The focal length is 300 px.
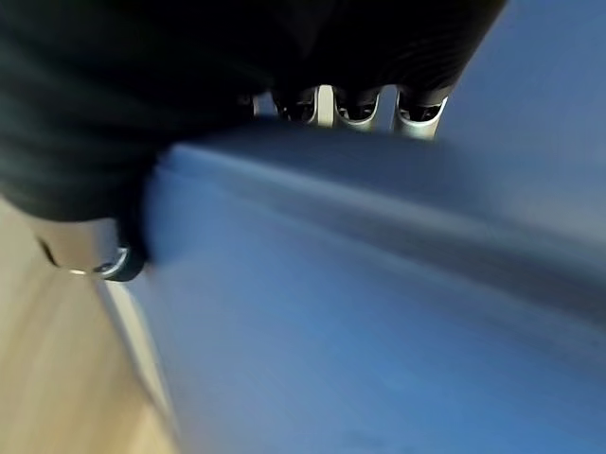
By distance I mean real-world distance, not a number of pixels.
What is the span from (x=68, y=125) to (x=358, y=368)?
7.0 centimetres

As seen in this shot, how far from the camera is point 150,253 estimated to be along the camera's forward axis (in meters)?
0.10

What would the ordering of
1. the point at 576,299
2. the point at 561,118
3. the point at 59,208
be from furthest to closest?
the point at 561,118
the point at 59,208
the point at 576,299

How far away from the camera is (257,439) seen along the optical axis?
0.11m

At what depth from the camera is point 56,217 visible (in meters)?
0.07

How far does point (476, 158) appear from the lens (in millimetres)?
68

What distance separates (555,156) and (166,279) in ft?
0.83

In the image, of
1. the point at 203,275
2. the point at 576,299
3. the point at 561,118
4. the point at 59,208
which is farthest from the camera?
the point at 561,118

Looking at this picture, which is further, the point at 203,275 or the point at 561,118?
the point at 561,118

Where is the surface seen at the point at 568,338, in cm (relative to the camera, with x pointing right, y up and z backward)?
(4.0, -1.4, -4.1)

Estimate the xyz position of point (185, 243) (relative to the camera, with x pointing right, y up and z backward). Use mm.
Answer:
(-33, -1, -95)

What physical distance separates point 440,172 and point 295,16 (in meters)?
0.04

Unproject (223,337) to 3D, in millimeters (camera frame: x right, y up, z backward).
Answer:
(-22, -34, -103)

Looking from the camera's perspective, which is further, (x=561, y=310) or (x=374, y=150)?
(x=374, y=150)

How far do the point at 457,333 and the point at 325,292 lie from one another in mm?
21

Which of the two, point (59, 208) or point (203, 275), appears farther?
point (203, 275)

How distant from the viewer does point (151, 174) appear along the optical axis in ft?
0.27

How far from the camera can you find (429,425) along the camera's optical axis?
0.201 feet

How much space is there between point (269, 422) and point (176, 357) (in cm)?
4.1

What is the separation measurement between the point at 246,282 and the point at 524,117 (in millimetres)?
256

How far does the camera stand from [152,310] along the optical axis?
0.10 meters

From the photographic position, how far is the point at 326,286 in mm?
50

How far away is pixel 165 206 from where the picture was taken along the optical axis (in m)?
0.09
